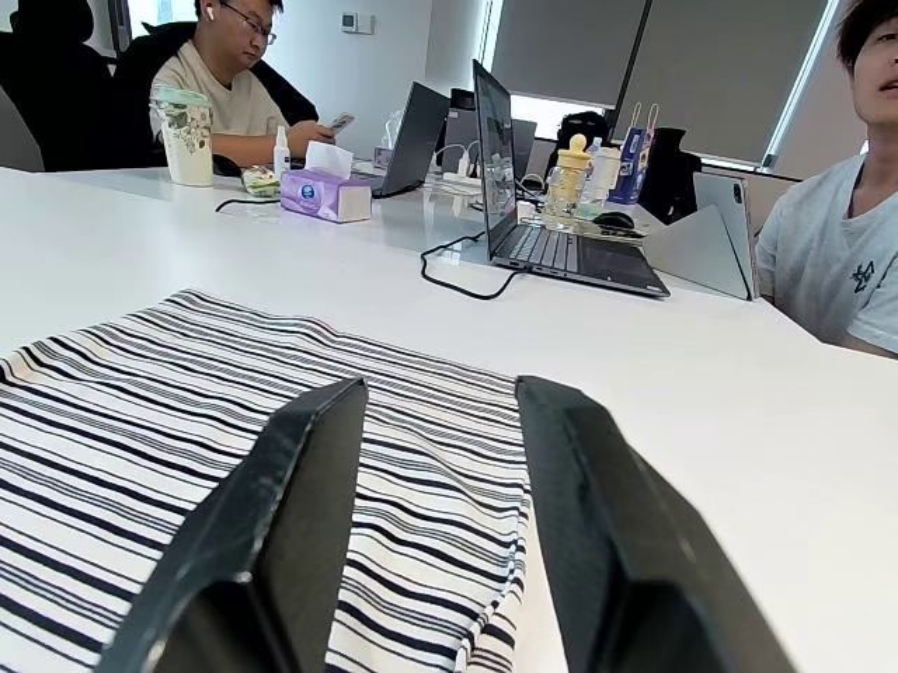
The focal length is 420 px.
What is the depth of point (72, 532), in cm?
16.7
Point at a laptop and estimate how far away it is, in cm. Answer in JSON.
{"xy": [612, 265], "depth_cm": 69.7}
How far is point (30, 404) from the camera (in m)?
0.224
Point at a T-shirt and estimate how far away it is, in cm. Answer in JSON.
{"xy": [828, 262], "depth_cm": 74.5}
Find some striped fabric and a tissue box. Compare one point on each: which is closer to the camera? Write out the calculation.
Striped fabric: at (129, 414), depth ≈ 23.0 cm
Tissue box: at (323, 195), depth ≈ 70.7 cm
Comparison: 23.0 < 70.7
Answer: striped fabric
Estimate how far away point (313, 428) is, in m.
0.071
